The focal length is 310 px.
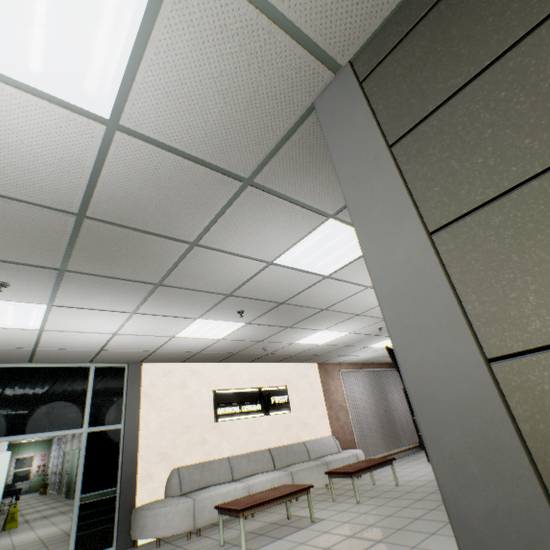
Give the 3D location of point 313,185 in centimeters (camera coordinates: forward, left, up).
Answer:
(261, -33, 76)

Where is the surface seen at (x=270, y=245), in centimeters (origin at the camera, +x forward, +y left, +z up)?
(336, 5, 33)

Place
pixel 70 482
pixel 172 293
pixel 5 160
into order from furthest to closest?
1. pixel 70 482
2. pixel 172 293
3. pixel 5 160

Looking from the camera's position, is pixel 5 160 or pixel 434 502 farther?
pixel 434 502

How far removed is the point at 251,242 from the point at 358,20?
2058 millimetres

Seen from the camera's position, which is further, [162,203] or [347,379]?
[347,379]

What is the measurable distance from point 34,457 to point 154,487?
24.2m

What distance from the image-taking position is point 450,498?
3.30ft

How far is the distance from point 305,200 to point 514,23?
1.77 meters

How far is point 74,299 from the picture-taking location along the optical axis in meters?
3.81

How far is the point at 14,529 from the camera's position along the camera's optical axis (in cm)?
912

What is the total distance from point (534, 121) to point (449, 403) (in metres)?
0.98

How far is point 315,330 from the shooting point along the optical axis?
268 inches

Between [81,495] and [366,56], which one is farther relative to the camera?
[81,495]

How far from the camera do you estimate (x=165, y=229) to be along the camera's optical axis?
2.84m

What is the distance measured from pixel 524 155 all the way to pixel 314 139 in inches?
55.2

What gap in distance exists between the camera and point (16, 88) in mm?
1593

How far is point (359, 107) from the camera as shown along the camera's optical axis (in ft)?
5.26

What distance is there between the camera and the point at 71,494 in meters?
14.2

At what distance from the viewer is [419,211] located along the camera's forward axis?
4.20 feet

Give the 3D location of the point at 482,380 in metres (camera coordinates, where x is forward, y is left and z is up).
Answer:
(0.99, -0.66, -0.33)

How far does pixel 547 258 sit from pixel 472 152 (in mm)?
473

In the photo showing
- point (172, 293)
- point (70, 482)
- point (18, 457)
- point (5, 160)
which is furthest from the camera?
point (18, 457)
